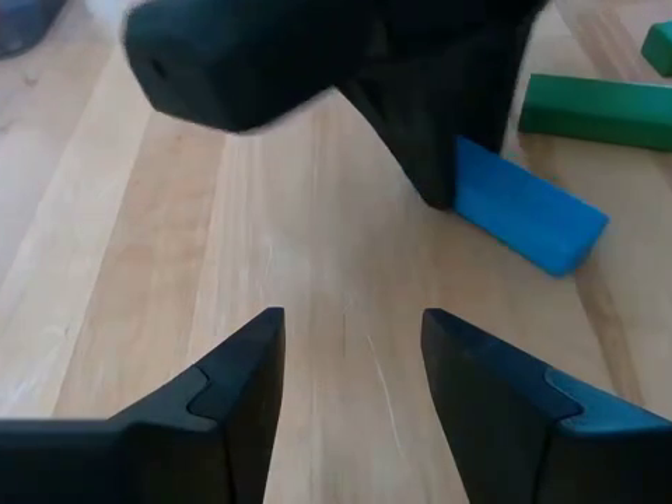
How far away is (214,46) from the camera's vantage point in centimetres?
8.2

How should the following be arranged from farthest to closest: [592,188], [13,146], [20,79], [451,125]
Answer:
[20,79], [13,146], [592,188], [451,125]

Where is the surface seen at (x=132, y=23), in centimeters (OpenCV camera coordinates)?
(-5.0, -5.6, 10.7)

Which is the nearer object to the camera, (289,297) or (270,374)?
(270,374)

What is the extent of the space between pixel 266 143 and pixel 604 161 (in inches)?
5.97

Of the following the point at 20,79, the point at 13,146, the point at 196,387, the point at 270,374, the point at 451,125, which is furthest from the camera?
the point at 20,79

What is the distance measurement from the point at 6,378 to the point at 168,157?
0.124 metres

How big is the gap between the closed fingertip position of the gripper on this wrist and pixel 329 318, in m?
0.057

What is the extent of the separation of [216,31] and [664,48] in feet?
0.746

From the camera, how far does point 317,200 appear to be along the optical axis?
201 millimetres

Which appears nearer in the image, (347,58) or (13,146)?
(347,58)

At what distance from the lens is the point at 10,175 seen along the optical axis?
0.238 m

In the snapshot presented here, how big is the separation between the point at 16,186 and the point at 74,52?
0.134 meters

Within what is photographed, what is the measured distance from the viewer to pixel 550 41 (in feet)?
0.822

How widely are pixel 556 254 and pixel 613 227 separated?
1.45 inches

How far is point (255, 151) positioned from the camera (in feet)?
0.739

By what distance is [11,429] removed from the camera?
34 mm

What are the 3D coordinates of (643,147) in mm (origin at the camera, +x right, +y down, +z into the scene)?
(128, -44, 196)

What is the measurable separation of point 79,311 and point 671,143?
0.251 metres

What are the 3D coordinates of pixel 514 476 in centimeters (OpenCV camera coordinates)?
(2.6, 3.3, 6.8)

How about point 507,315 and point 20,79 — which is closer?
point 507,315

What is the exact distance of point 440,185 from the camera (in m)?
0.171

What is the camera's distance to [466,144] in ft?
0.601

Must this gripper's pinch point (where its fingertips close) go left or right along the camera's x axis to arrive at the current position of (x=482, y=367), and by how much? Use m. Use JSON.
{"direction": "right", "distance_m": 0.020}

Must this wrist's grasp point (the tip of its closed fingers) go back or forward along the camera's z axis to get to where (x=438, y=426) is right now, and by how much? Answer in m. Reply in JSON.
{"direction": "forward", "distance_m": 0.030}

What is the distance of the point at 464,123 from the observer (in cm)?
17.8

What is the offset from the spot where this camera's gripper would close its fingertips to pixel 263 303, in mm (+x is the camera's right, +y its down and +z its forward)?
(-32, -1, 63)
